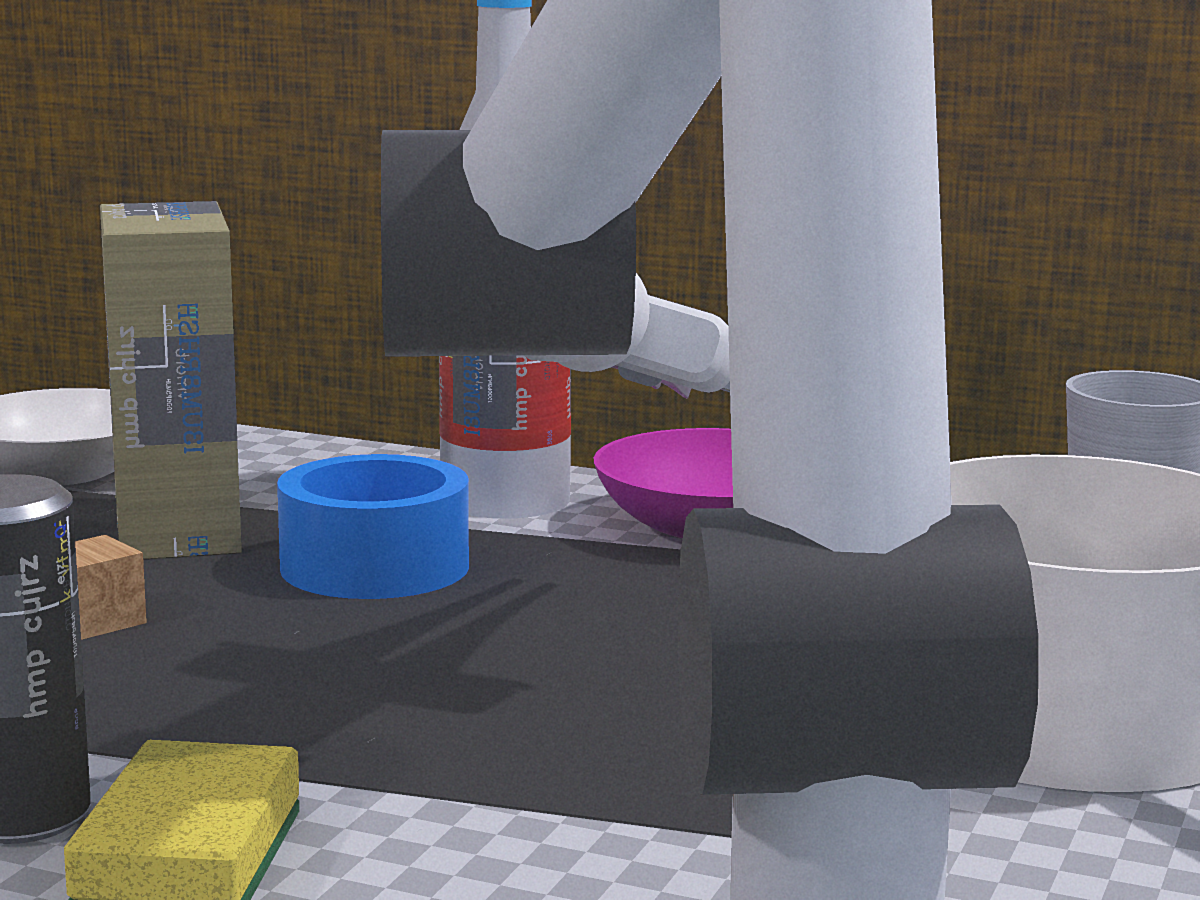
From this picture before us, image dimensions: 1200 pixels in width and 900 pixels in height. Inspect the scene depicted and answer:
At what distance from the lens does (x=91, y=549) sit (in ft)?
3.417

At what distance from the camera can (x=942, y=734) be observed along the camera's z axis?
60.3 centimetres

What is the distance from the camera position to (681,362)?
3.023 feet

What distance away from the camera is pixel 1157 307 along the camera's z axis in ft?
4.763

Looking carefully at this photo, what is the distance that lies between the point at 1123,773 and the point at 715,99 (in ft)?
2.555

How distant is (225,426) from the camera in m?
1.130

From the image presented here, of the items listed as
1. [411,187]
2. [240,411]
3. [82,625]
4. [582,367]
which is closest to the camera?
[411,187]

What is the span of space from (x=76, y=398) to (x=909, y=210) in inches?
32.76

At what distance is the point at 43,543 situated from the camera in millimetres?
791

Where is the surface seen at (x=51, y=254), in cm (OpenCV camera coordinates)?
(-45.8, -16.3, 178.8)

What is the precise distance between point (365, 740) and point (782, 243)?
1.230ft

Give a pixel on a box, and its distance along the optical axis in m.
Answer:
(172, 377), 1.117 m

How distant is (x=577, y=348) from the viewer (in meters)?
0.808

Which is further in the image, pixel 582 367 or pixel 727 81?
pixel 582 367

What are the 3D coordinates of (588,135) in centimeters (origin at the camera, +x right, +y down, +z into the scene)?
(-0.4, -10.9, 73.9)

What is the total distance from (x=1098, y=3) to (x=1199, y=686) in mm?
683

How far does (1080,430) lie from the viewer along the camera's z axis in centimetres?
104.9

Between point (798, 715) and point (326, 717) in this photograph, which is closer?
point (798, 715)
